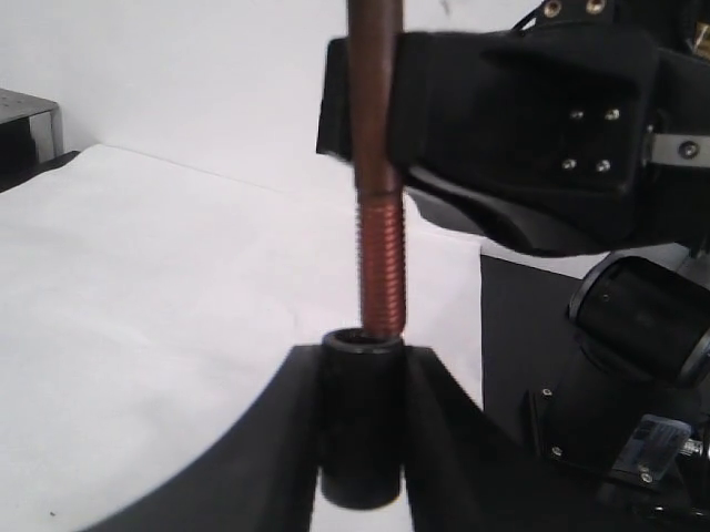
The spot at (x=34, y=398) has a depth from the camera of 0.40 m.
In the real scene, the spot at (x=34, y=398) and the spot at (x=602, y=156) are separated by 0.42 m, point to point.
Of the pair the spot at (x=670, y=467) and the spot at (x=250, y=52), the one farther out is the spot at (x=250, y=52).
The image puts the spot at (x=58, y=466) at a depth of 0.36 m.
